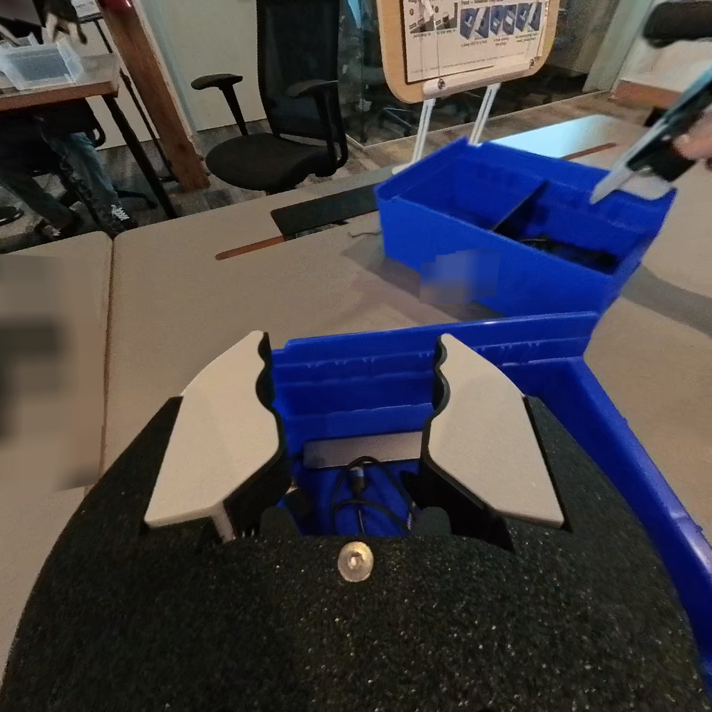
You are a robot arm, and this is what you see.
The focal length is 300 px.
point x=403, y=226 further from lens than point x=510, y=451
=> yes
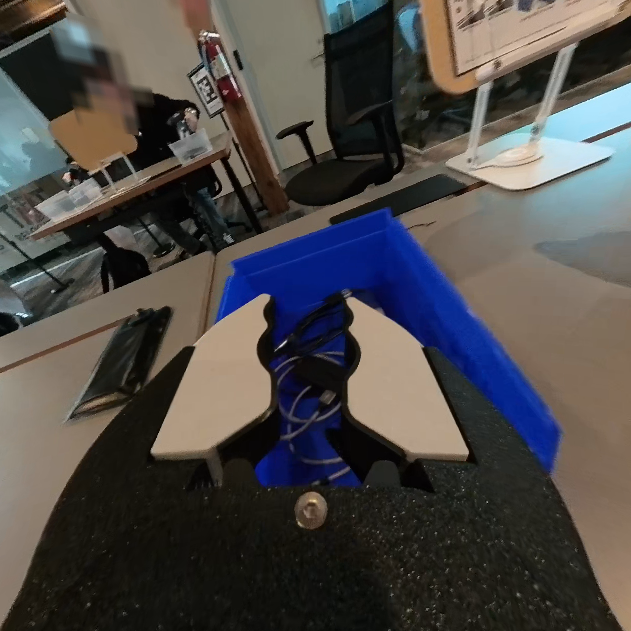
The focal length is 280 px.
point x=528, y=160 further from lens than point x=498, y=119
=> no
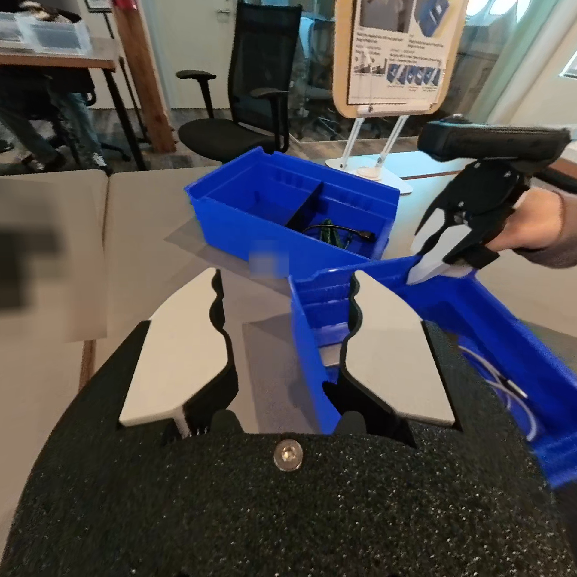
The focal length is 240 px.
point x=415, y=1 further from lens than point x=557, y=314
=> yes
